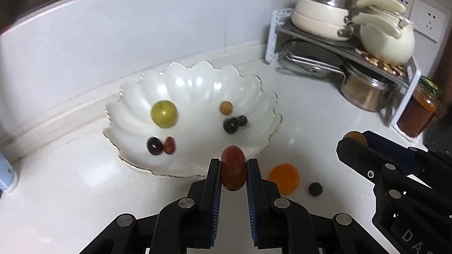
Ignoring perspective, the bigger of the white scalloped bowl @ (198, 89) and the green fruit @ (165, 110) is the white scalloped bowl.
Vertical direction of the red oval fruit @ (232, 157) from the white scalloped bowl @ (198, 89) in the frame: down
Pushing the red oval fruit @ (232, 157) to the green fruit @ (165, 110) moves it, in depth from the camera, farther
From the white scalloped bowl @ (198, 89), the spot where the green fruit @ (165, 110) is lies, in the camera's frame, 1.6 inches to the left, 1.8 inches down and 3.7 inches back.
